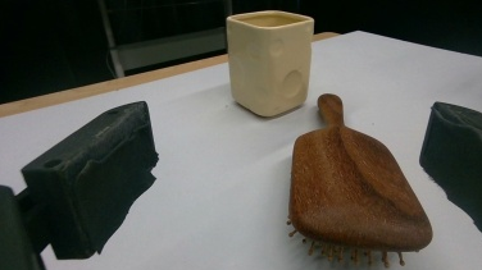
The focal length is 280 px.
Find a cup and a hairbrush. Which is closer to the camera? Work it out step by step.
Cup: at (269, 60), depth ≈ 29.6 cm
Hairbrush: at (353, 186), depth ≈ 17.5 cm
Depths: 17.5 < 29.6
Closer to the camera: hairbrush
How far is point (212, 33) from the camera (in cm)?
191.8
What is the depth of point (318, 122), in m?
0.34
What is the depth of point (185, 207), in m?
0.22
